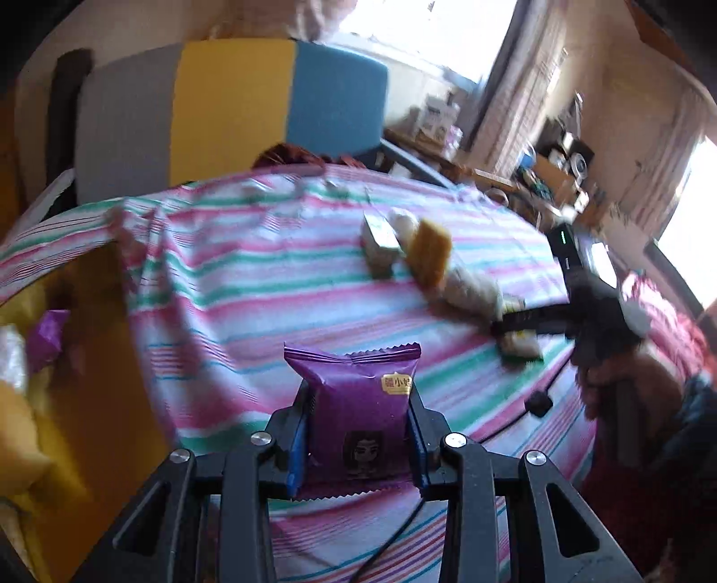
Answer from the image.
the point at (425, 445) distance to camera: 7.3 centimeters
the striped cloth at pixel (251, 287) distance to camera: 24.7 centimeters
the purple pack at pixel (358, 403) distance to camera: 9.0 centimeters
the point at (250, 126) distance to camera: 67.1 centimeters
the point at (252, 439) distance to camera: 7.3 centimeters
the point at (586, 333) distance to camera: 15.5 centimeters
